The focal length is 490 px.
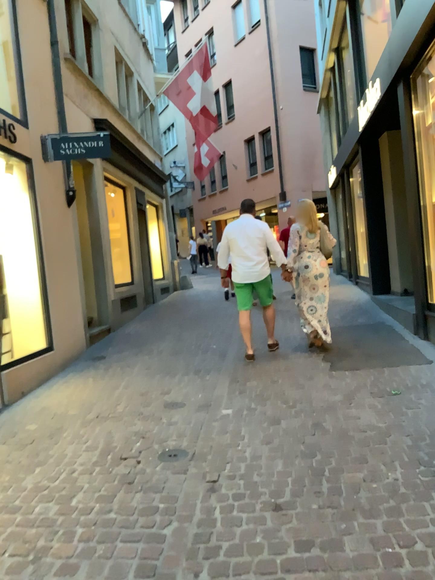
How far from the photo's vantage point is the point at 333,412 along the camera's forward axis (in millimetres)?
3539

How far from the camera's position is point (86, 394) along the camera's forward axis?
14.7ft

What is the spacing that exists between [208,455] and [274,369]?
6.15 feet

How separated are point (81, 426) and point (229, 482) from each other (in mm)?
1478

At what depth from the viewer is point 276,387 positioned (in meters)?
4.26

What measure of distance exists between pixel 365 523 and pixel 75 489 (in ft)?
5.18

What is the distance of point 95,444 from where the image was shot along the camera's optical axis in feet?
11.0

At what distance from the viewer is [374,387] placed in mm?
3936

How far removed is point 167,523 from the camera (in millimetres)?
2381

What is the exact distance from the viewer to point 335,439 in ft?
10.1

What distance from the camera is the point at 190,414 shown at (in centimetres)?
381

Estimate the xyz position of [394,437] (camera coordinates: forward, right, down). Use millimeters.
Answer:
(3012, 1101, 952)

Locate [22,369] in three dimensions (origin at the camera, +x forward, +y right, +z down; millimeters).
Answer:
(4727, -1884, 833)

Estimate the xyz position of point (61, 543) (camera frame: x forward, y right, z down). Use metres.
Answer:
(2.28, -0.73, 1.22)

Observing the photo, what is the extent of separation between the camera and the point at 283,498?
2.47 metres

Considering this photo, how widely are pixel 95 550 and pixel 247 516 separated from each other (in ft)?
2.36
